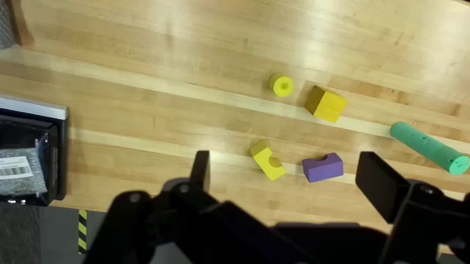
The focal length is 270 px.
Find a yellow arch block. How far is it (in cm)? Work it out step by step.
Position in the image: (270, 163)
Edge pixels: (255, 144), (279, 177)
Size in the image = √((279 − 255)² + (177 − 144)²) = 41 px
Actual size ≈ 8.5 cm
Depth = focal length × actual size ÷ size in the image = 270 × 8.5 ÷ 41 = 56.0 cm
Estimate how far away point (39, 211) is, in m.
1.77
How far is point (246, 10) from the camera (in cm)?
46.5
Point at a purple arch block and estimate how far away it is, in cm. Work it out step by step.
Position in the image: (320, 169)
Edge pixels: (304, 172), (342, 162)
Size in the image = √((342 − 304)² + (172 − 162)²) = 39 px
Actual size ≈ 8.3 cm
Depth = focal length × actual size ÷ size in the image = 270 × 8.3 ÷ 39 = 57.5 cm
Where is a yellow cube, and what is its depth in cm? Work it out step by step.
Position in the image: (325, 105)
Edge pixels: (309, 96), (341, 112)
Size in the image = √((341 − 309)² + (112 − 96)²) = 36 px
Actual size ≈ 6.8 cm
Depth = focal length × actual size ÷ size in the image = 270 × 6.8 ÷ 36 = 51.0 cm
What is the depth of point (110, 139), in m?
0.54
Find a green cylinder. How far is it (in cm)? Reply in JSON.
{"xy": [443, 155], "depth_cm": 47.1}
